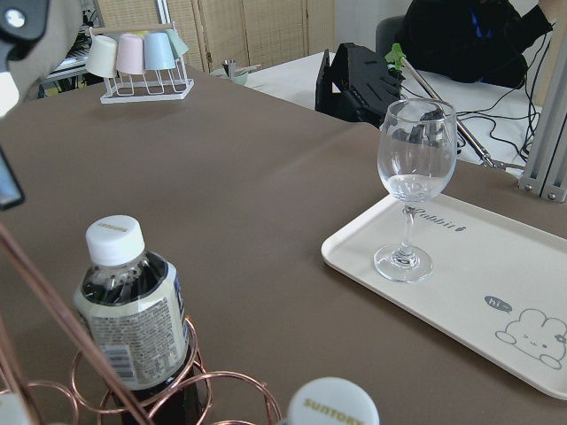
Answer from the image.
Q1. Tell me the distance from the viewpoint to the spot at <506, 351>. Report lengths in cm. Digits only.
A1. 39.2

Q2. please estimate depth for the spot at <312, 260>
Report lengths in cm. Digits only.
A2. 52.1

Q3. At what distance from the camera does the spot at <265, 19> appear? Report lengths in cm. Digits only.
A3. 224.9

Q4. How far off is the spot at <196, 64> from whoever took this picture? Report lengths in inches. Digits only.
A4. 76.7

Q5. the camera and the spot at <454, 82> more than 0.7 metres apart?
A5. Yes

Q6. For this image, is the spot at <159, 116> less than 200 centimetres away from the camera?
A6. Yes

